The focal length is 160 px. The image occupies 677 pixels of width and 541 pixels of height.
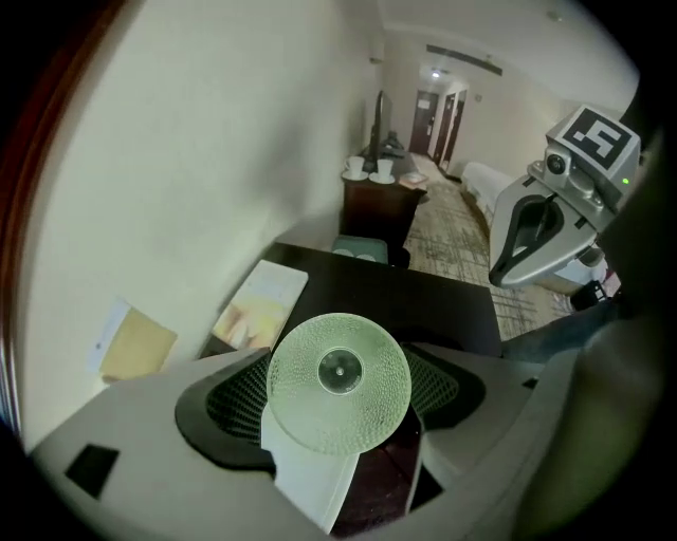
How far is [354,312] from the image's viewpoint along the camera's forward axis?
27.6cm

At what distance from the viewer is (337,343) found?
103mm

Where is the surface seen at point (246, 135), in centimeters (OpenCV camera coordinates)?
(-16.4, -24.8, 22.8)

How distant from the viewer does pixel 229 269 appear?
283 millimetres

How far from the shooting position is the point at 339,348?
103mm

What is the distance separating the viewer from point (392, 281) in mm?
316

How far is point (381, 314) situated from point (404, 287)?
7.9 cm

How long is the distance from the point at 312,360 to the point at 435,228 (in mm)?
2014

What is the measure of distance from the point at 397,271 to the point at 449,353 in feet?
0.902

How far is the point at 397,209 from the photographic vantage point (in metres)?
0.889

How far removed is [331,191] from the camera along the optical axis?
77.9 centimetres

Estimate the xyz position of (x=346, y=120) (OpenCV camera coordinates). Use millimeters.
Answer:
(70, -827, 715)

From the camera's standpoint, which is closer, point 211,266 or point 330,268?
point 211,266

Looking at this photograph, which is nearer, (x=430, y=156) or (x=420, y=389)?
(x=420, y=389)

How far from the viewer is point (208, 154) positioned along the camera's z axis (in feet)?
0.582

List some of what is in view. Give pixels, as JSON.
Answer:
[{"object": "cup", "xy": [340, 381]}]

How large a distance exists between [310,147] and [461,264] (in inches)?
62.88

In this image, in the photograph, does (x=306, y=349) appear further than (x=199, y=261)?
No
